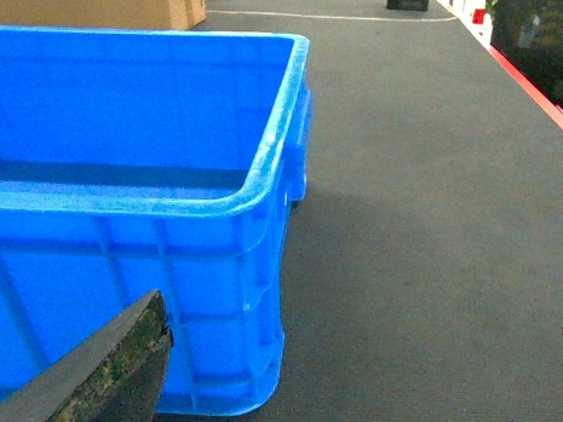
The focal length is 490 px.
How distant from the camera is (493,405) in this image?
32.2 cm

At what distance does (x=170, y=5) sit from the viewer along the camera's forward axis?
1.145 metres

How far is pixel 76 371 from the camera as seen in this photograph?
7.6 cm

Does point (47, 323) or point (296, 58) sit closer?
point (47, 323)

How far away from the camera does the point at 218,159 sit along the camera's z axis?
57.3 cm

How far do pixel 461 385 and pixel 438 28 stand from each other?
1.198m

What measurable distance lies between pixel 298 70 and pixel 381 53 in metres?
0.753

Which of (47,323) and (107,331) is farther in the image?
(47,323)

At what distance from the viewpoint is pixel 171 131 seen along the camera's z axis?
559 millimetres

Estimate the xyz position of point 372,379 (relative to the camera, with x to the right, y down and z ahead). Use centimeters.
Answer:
(6.5, 12.0, 34.4)

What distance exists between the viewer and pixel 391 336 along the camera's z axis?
1.229ft

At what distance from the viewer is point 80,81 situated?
1.770ft

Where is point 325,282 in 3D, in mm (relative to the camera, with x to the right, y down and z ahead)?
(39, 63, 429)

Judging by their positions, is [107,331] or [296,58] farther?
[296,58]

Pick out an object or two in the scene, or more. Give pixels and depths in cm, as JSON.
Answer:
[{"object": "chair", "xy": [558, 5], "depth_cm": 176.1}]

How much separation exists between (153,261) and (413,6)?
153.1 cm

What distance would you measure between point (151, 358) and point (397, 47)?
1.160 meters

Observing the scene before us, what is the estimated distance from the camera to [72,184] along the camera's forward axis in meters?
0.568
